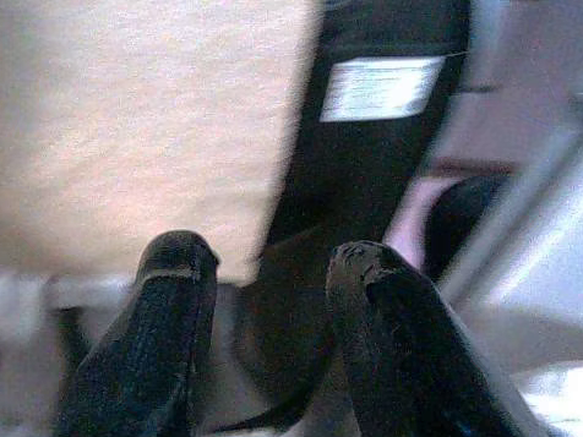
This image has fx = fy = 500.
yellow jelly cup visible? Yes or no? no
